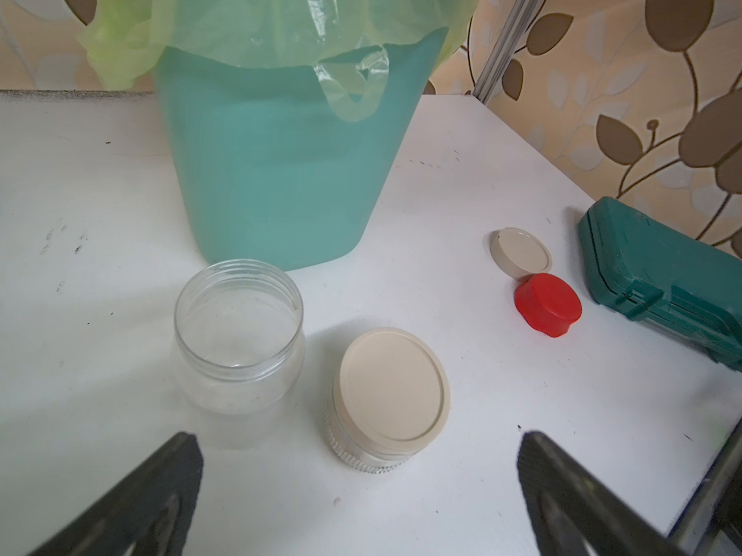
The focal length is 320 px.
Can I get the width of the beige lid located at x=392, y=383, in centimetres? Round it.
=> 8 cm
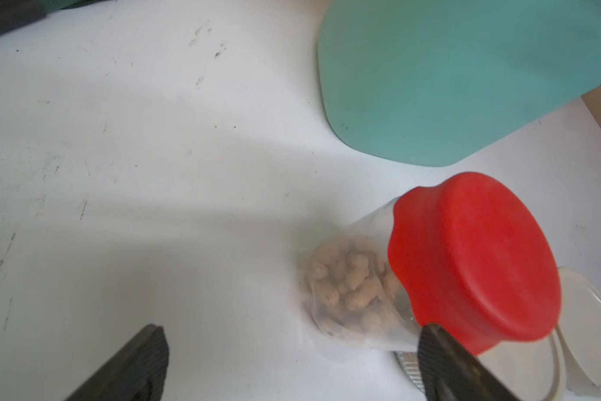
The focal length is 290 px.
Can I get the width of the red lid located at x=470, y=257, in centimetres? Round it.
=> 7 cm
